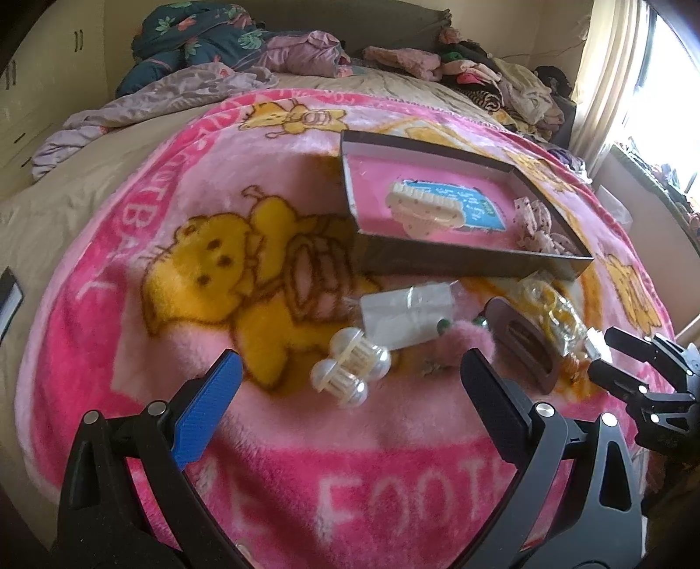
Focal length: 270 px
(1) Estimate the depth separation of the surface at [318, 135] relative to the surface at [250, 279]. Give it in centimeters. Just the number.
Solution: 19.1
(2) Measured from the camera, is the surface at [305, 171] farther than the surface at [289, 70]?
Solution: no
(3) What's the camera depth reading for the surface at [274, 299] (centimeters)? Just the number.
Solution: 18.5
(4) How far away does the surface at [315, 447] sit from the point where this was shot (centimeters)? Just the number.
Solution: 13.2
